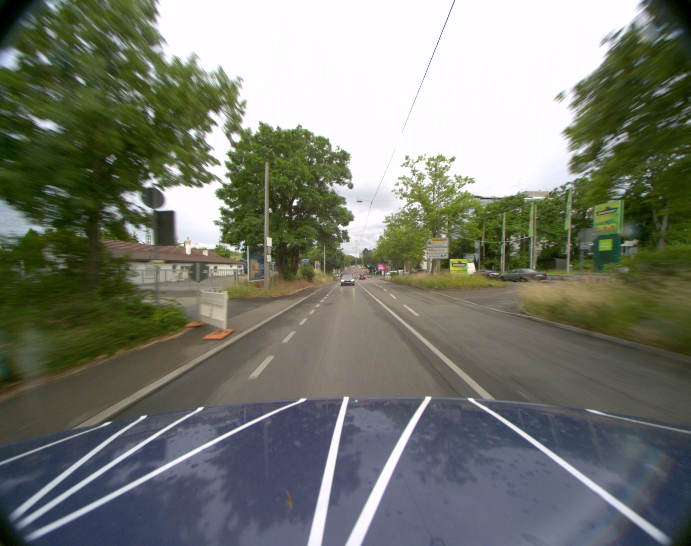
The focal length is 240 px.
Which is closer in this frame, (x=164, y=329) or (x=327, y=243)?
(x=164, y=329)

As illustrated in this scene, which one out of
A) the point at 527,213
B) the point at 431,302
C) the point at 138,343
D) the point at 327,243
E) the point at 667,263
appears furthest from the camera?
the point at 527,213

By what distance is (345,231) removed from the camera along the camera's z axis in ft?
79.8

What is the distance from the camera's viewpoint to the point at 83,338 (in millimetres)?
4803

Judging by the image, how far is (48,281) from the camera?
6870 mm

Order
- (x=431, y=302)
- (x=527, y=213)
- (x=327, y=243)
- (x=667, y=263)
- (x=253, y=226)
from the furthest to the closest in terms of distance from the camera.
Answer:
(x=527, y=213) → (x=327, y=243) → (x=253, y=226) → (x=431, y=302) → (x=667, y=263)

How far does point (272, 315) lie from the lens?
31.9 ft

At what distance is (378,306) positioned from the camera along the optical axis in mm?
11605

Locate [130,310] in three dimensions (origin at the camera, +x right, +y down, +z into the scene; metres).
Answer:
(-5.86, 0.94, 6.56)

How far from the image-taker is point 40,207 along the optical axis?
4972 mm

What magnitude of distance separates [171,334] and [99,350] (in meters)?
1.65

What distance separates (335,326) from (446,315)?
4462mm

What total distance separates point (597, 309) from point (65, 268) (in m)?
14.2

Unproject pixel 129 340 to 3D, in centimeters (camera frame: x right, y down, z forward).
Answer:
(-470, 141, 525)

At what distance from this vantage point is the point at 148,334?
5778 millimetres

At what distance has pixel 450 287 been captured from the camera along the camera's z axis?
1975 centimetres

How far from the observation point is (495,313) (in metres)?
9.57

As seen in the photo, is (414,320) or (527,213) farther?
(527,213)

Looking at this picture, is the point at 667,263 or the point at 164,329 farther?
the point at 667,263

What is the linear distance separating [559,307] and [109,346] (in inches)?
436

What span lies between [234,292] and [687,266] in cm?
1927

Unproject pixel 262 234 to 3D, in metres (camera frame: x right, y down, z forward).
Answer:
(-6.41, -3.12, 18.42)

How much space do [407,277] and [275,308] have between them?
26.2 meters
